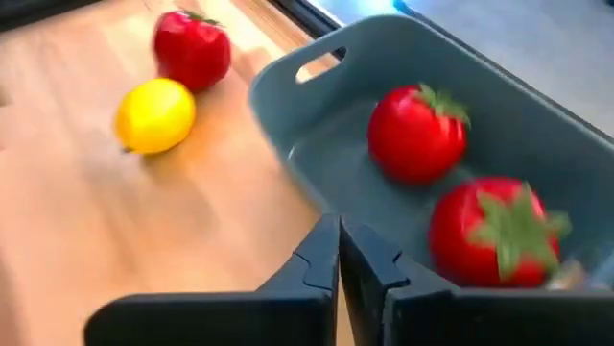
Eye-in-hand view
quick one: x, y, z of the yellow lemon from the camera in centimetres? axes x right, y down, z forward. (-11.7, -4.5, 23.4)
